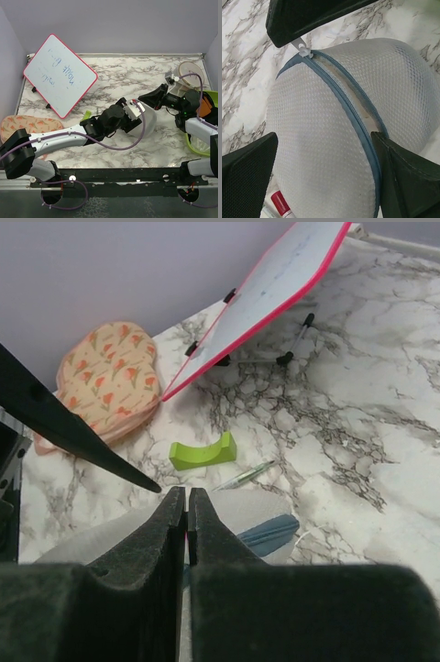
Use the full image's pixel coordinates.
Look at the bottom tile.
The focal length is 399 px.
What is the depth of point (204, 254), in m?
0.748
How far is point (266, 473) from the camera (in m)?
0.430
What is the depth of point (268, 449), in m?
0.452
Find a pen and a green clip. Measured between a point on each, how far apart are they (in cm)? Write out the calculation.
Pen: at (246, 475), depth ≈ 43.5 cm
Green clip: at (204, 451), depth ≈ 48.1 cm
Difference in the image plane ≈ 5.3 cm
Depth difference = 48.1 - 43.5 = 4.6 cm
Distance = sqrt(difference in the image plane^2 + depth difference^2) = sqrt(5.3^2 + 4.6^2) = 7.0 cm
